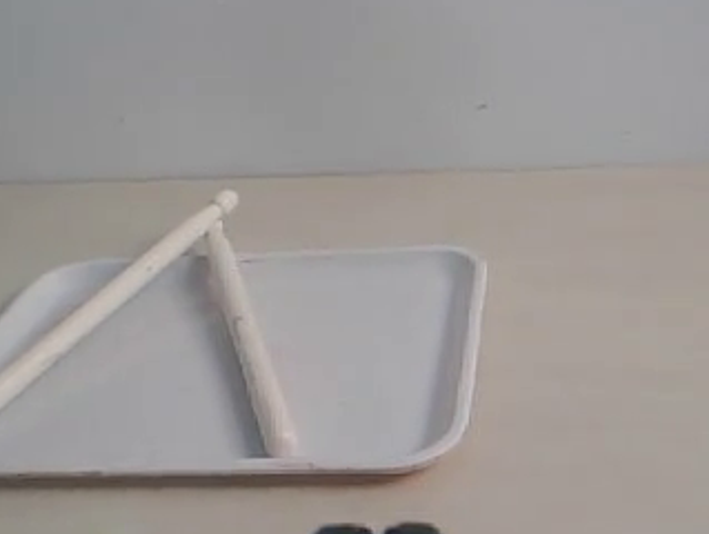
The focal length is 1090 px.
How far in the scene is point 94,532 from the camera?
0.451 meters

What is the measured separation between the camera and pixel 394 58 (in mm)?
710

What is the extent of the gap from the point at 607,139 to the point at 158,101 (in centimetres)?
30.8

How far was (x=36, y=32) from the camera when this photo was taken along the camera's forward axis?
30.30 inches

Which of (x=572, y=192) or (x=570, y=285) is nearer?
(x=570, y=285)

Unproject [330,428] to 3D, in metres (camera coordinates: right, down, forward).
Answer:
(-0.011, 0.073, 0.491)

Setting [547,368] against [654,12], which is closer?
[547,368]

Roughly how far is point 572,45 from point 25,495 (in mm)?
413

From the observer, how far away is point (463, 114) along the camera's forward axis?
71.7 cm

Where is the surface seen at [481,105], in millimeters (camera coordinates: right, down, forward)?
(82, -104, 711)

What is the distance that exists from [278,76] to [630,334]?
0.320m

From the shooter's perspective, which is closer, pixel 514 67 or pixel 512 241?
pixel 512 241

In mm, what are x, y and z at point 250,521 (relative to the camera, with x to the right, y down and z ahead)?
(-43, 104, 445)

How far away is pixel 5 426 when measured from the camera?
0.528 meters

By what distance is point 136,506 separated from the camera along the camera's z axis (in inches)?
18.27

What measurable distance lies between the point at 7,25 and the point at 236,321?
0.330 m

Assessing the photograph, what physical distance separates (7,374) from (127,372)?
5.9cm

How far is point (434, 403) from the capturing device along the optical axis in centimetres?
49.7

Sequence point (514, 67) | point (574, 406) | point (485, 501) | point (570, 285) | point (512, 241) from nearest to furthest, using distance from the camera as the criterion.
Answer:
point (485, 501) → point (574, 406) → point (570, 285) → point (512, 241) → point (514, 67)

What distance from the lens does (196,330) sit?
0.584 meters

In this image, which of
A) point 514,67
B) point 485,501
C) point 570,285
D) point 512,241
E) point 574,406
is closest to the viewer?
point 485,501

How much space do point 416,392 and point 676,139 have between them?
0.942ft

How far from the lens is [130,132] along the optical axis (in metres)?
0.790
